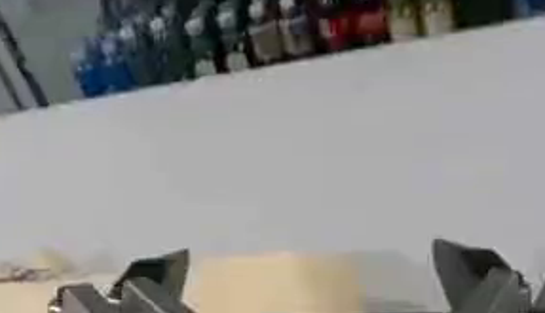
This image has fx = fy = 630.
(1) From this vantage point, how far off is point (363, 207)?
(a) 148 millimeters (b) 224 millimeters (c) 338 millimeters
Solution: (c) 338 millimeters
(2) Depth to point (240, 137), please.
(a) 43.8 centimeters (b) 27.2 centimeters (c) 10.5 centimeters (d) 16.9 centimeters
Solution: (a) 43.8 centimeters
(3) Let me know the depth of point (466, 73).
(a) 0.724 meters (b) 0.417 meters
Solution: (b) 0.417 meters
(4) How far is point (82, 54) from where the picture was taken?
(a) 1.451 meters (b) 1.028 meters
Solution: (a) 1.451 meters
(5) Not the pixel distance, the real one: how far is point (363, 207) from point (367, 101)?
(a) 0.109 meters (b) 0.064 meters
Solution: (a) 0.109 meters
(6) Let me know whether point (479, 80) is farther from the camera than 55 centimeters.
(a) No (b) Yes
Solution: (a) No
